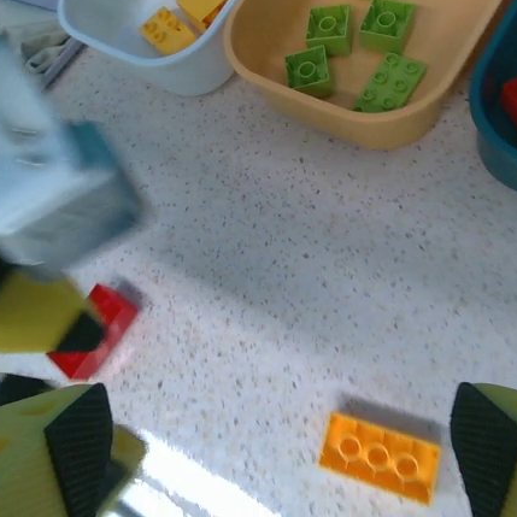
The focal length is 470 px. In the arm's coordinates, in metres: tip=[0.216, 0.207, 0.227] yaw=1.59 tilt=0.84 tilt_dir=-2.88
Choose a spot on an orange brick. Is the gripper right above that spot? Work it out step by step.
Orange brick: at (381, 458)
Where the gripper would land: (374, 403)
Error right in the picture ≈ 0.003 m
Error up in the picture ≈ -0.028 m
Picture right, in the arm's axes = (cos(yaw), sin(yaw)) = (cos(1.59), sin(1.59)) = (-0.019, 1.000)
Picture up, in the arm's axes = (-sin(yaw), cos(yaw)) = (-1.000, -0.019)
Move = error right × picture right + error up × picture up = 0.003 × (-0.019, 1.000) + (-0.028) × (-1.000, -0.019) = (0.028, 0.004) m
New position = tip + move = (0.216, 0.207) + (0.028, 0.004) = (0.244, 0.211) m
Distance to move = √(0.028² + 0.004²) = 0.028 m
Lined up (within 0.02 m)? 0.028 ≥ 0.02, so no
